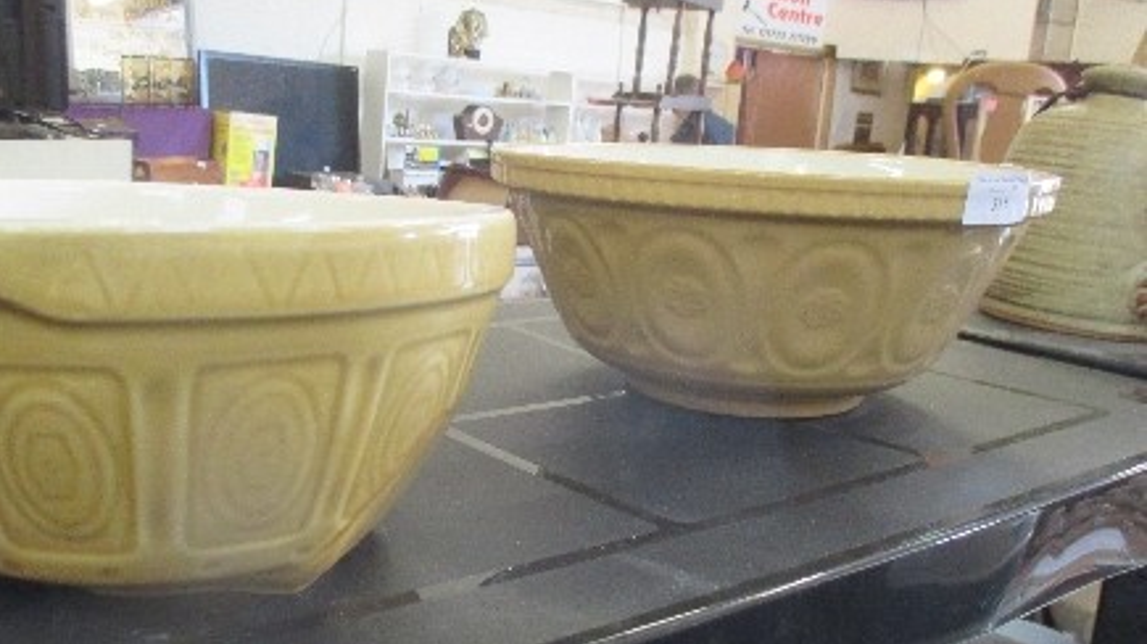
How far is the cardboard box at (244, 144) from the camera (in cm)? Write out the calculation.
Edges: (243, 111), (243, 187)
Real size ≈ 22.8 cm
Size in the image = 187 − 111 = 76 px
Focal length ≈ 1140 px
Distance from the camera = focal length × real size / size in the image = 1140 × 22.8 / 76 = 342.0 cm
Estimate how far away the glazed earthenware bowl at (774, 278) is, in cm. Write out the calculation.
Edges: (492, 171), (1055, 200)
Real size ≈ 27.0 cm
Size in the image = √((1055 − 492)² + (200 − 171)²) = 564 px
Distance from the camera = focal length × real size / size in the image = 1140 × 27.0 / 564 = 54.6 cm
